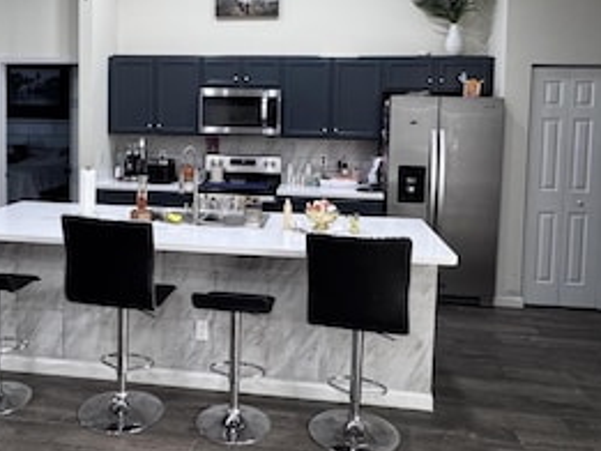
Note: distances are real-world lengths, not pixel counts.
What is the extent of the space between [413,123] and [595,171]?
5.06 ft

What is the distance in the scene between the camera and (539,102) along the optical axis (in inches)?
215

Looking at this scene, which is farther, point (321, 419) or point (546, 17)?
point (546, 17)

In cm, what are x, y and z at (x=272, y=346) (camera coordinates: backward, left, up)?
(-373, 18, -65)

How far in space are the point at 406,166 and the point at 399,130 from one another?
310 mm

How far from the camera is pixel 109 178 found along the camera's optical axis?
19.4 feet

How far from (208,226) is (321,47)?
2.85 m

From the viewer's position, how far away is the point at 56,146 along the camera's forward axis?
5943mm

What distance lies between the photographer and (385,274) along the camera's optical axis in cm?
295

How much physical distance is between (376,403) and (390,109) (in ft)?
8.40

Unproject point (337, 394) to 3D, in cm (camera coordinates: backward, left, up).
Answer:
(-378, -18, -91)

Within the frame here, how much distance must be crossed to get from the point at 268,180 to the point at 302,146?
47 cm

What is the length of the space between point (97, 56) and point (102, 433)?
3.60 metres

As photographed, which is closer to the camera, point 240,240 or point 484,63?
point 240,240

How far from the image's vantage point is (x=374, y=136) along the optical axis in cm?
574

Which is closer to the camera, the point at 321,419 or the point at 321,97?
the point at 321,419

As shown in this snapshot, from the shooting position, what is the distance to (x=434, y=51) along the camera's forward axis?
5897 mm

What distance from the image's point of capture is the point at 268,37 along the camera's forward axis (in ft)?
19.5

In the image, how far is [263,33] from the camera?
5.95 meters

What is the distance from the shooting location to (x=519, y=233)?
18.5 feet

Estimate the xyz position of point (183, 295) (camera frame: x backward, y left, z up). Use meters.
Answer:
(-3.71, 0.69, -0.38)
